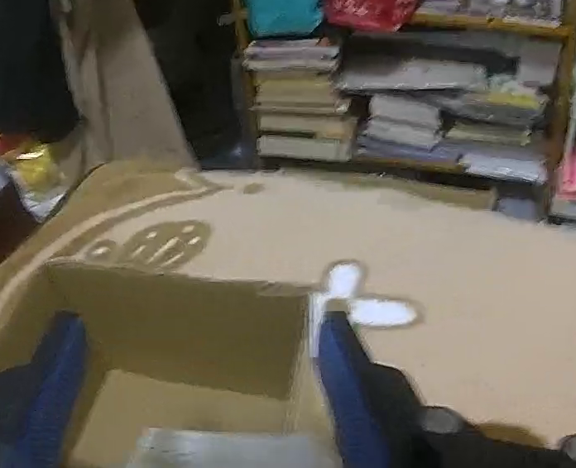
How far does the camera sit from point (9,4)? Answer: That's 78.3 cm.
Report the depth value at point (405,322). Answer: Close to 34.5 cm.
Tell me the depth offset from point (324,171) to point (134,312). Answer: Depth difference is -88.0 cm.
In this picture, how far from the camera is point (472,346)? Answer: I'd estimate 32.4 cm.
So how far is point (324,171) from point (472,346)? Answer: It's about 84.4 cm.
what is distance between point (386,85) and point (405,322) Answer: 74.5 cm
